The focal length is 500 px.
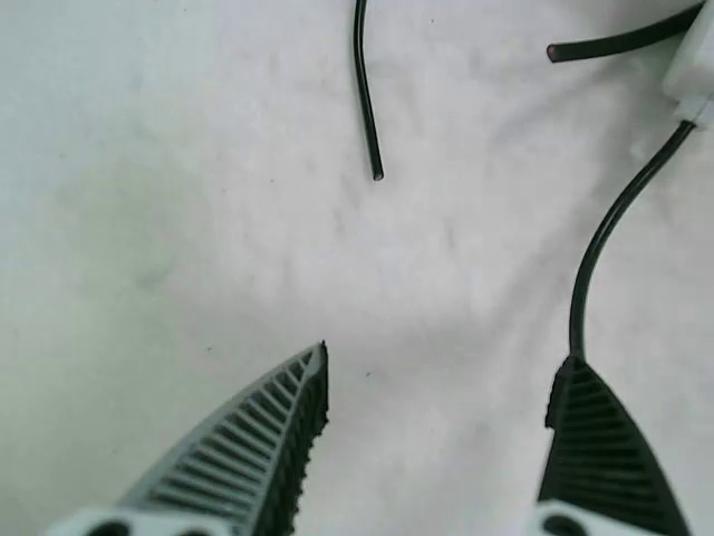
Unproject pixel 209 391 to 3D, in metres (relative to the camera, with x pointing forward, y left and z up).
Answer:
(0.172, 0.051, -0.042)

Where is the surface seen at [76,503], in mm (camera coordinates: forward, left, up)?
(180, 100, -84)

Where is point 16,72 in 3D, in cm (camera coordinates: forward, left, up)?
(20.6, 14.0, 8.0)

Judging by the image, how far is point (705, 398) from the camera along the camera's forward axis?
137 millimetres

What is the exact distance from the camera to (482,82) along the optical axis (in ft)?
0.53

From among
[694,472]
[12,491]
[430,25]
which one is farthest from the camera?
[12,491]

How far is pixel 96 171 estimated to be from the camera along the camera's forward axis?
191 millimetres

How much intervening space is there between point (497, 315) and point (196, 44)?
0.14 m

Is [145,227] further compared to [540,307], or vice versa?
[145,227]

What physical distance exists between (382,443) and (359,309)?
0.04 m

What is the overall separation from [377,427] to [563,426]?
70mm

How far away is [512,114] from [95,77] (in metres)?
0.16

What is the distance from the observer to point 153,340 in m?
0.18

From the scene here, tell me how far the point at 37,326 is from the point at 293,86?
0.431 feet

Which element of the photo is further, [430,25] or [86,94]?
[86,94]

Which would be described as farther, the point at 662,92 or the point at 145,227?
the point at 145,227

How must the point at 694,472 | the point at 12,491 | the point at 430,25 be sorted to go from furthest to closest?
1. the point at 12,491
2. the point at 430,25
3. the point at 694,472

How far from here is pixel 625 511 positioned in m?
0.08

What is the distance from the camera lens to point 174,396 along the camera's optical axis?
0.574ft

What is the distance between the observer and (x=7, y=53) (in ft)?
0.68

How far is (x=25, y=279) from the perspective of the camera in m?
0.20

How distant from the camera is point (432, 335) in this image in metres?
0.16
